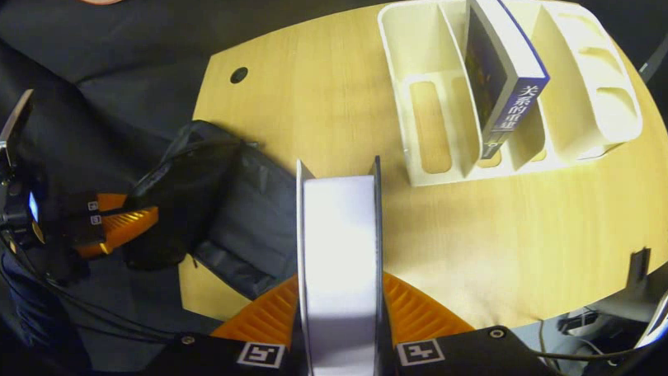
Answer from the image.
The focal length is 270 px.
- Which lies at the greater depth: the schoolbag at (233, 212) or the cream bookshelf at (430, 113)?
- The schoolbag is the farther one.
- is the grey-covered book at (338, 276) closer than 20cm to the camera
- yes
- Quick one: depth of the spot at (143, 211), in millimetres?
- Its depth is about 300mm.
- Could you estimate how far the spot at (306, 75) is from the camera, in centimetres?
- Roughly 51.8cm.
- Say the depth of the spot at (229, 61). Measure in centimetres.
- Roughly 62.5cm from the viewpoint.
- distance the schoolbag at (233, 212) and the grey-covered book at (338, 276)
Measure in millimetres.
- roughly 434mm
